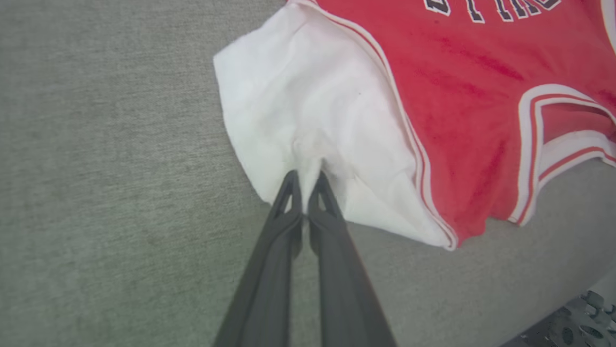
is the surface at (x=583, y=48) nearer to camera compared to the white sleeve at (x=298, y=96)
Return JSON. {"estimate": false}
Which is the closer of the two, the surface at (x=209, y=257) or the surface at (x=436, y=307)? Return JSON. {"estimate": "surface at (x=209, y=257)"}
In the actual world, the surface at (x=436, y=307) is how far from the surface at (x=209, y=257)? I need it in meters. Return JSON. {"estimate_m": 0.120}
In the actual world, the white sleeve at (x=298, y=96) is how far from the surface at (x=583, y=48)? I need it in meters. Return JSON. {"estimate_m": 0.274}
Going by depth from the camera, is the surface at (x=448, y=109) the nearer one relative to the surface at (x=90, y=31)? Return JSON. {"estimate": false}
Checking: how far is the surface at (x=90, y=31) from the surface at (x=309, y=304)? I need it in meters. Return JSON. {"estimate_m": 0.176}
